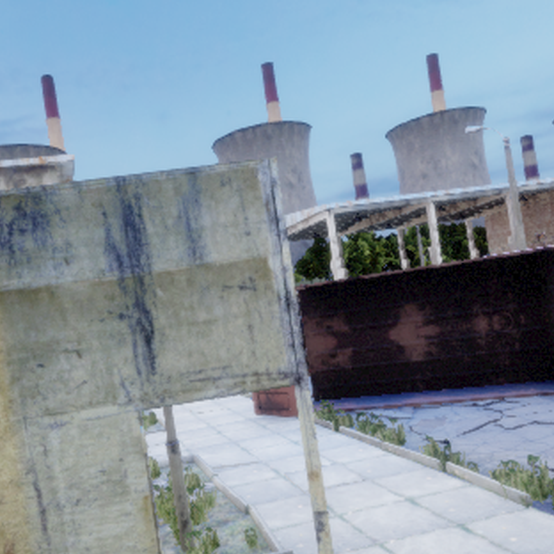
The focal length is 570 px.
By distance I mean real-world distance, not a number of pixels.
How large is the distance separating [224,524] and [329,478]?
2.10m

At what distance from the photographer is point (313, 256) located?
65826 mm

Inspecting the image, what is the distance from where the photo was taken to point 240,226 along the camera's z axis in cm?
444

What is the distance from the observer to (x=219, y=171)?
4430 millimetres

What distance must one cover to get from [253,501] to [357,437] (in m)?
3.48

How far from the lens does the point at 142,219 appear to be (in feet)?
13.9

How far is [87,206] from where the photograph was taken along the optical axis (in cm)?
414

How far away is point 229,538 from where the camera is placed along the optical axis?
6883mm

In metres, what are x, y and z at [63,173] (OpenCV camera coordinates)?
(-7.25, -3.48, 18.49)

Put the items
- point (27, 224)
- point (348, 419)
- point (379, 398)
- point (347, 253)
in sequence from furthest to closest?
point (347, 253)
point (379, 398)
point (348, 419)
point (27, 224)

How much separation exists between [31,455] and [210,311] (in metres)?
1.72

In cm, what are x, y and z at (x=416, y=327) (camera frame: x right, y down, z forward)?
(329, 131, 1473)

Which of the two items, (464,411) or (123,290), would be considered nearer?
(123,290)

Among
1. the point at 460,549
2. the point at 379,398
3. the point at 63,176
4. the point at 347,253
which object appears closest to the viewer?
the point at 460,549

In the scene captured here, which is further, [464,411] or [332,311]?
[332,311]

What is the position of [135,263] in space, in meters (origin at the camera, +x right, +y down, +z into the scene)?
(-1.08, -0.09, 4.20)

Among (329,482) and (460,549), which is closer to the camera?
(460,549)

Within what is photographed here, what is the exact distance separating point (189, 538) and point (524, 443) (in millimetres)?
5978

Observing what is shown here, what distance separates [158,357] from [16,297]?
1.15m

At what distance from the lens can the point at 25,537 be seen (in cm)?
381

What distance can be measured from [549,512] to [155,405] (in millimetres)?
5210

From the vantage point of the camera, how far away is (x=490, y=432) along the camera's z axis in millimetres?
10711

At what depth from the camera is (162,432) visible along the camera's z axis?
13379 millimetres
